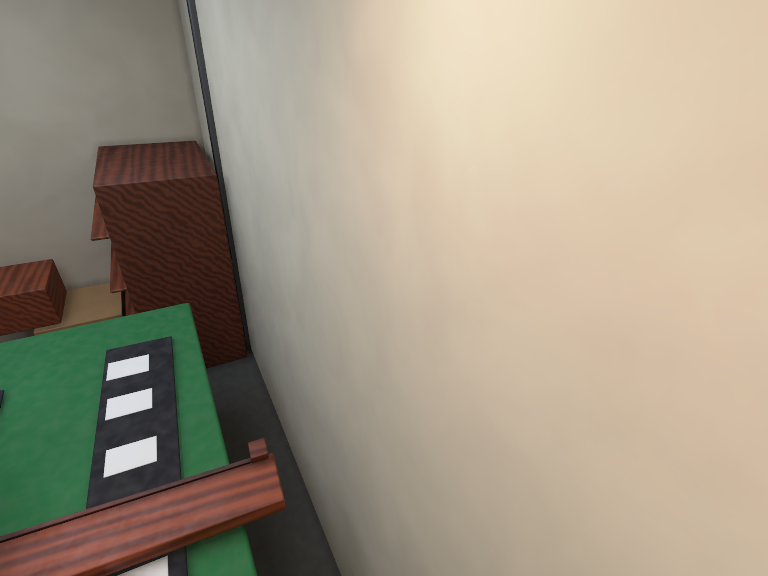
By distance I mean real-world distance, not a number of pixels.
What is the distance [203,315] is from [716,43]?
2.53m

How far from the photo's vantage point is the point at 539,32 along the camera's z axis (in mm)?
339

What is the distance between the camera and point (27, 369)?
157.0cm

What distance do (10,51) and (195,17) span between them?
1.04 meters

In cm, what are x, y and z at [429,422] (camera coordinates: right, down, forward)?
(7.4, 21.9, 67.2)

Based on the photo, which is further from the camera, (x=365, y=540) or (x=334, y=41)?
(x=365, y=540)

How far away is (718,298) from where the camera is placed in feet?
0.88

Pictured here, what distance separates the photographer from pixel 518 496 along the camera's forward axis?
50.3 centimetres

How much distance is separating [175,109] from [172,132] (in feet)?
0.45

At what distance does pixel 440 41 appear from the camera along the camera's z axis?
44.8cm

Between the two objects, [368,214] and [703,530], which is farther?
[368,214]

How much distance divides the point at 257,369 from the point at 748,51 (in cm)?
268.8

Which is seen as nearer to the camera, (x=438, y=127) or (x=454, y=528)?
(x=438, y=127)

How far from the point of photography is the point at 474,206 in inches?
18.03

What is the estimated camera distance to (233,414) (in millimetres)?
2326

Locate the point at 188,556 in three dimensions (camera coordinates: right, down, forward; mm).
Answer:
(-499, 686, 1055)

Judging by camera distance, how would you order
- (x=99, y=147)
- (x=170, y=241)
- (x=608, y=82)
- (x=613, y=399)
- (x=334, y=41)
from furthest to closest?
1. (x=99, y=147)
2. (x=170, y=241)
3. (x=334, y=41)
4. (x=613, y=399)
5. (x=608, y=82)

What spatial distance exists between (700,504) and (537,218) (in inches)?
10.05

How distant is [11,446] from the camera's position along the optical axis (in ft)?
4.24

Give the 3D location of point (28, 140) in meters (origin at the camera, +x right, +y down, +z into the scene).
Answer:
(-1.912, -0.793, 2.223)

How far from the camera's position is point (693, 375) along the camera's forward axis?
0.29 meters

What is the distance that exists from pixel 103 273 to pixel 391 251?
278.8 cm

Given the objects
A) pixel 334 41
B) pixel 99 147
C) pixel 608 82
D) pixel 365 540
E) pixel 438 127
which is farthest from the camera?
pixel 99 147
